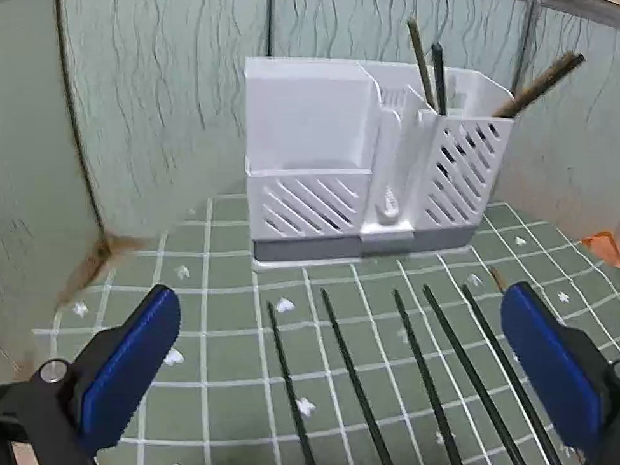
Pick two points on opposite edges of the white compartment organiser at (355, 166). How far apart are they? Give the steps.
Physical span ≈ 18.5 cm
Edges: (378, 62), (380, 251)
Apparent span = √((380 - 378)² + (251 - 62)²) = 189 px
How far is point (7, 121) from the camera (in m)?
0.503
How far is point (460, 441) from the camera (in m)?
0.232
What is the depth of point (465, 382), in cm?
27.8
